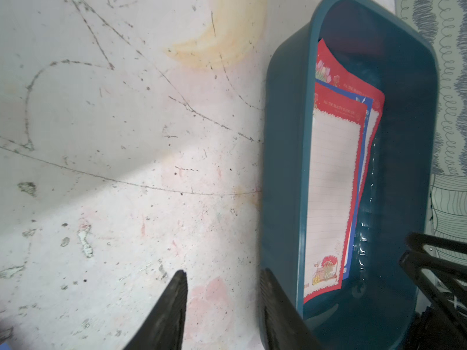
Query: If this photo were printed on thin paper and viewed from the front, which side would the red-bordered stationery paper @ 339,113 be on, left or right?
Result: Right.
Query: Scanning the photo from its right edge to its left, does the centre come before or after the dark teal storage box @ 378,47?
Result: After.
